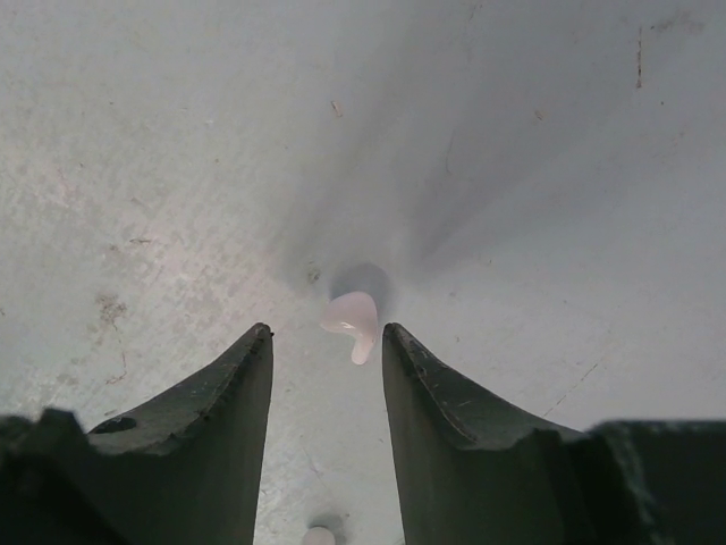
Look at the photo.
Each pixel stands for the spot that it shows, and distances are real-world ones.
What is the distance between the spot at pixel x=664, y=218 and the spot at pixel x=648, y=158, measured point to point? 2 centimeters
Is the spot at pixel x=648, y=158 in front of the spot at pixel x=289, y=348, as seen from the camera? Yes or no? Yes
Can you tell how far the spot at pixel x=472, y=111 is from the camera? 14 centimeters
In the actual world, the spot at pixel x=289, y=348 is how far from the spot at pixel x=472, y=111? 10 centimeters
